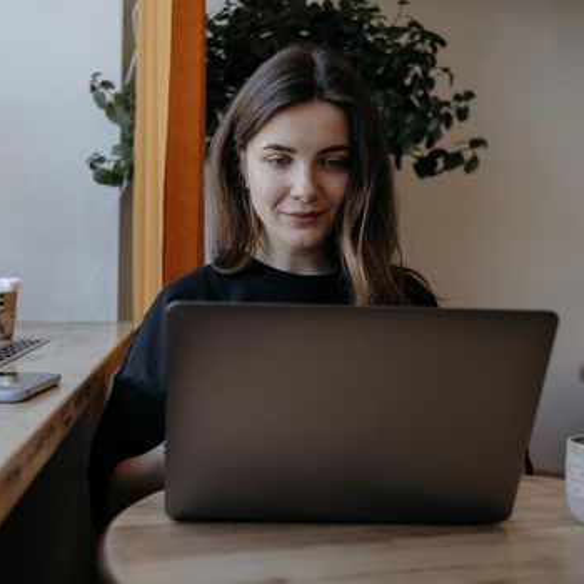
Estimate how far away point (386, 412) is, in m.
0.570
